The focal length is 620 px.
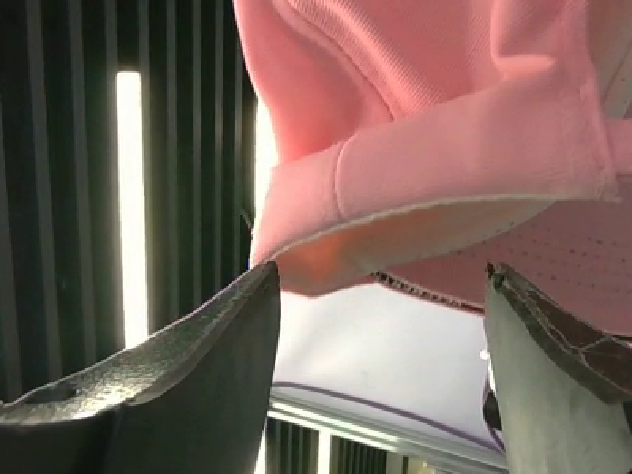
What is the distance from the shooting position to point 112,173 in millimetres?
2198

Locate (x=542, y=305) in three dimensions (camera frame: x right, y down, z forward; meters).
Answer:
(0.041, 0.012, 0.107)

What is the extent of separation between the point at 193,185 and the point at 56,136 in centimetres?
67.7

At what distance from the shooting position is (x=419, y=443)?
3.220ft

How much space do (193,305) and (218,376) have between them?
2.689 meters

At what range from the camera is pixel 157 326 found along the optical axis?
8.366 ft

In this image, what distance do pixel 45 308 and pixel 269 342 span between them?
6.825ft

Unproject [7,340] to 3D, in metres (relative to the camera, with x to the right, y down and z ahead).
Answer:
(-0.901, 0.302, 1.936)

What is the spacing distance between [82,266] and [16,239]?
0.823 ft

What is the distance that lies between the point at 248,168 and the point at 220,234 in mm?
344

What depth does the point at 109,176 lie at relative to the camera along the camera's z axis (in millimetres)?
2188

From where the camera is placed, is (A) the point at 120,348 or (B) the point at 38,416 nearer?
(B) the point at 38,416

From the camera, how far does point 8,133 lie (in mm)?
1863

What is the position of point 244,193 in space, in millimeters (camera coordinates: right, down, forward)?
(-323, -203, 2897)

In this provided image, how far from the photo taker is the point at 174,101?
7.959 feet

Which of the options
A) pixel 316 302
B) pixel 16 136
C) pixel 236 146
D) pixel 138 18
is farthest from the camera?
pixel 236 146

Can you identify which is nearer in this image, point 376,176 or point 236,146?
point 376,176

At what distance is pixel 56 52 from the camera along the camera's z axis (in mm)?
1958

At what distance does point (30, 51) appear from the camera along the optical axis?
1.870 metres

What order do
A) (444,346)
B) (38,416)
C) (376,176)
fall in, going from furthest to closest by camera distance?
(444,346) → (376,176) → (38,416)

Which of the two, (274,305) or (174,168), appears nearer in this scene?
(274,305)

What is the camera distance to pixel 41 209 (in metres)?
1.948
